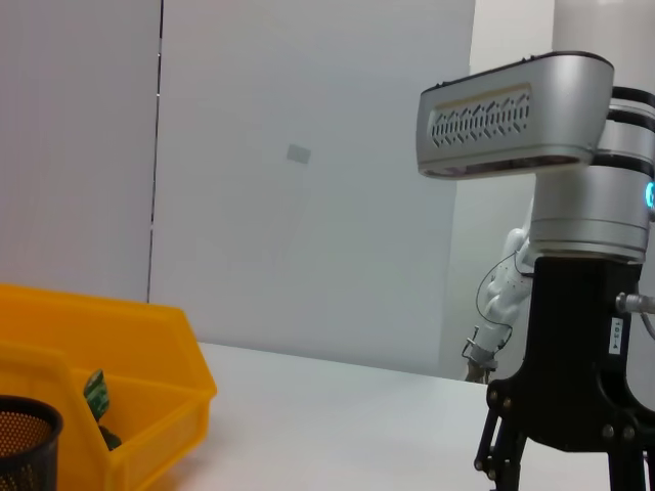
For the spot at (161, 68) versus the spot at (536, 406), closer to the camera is the spot at (536, 406).
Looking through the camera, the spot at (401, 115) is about 0.774 m away.
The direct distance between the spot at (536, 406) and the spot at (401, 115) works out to 0.525 m.
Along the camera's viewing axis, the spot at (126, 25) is 0.751 m out.
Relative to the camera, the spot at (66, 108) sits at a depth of 0.661 m.
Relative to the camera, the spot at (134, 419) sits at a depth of 0.495 m.
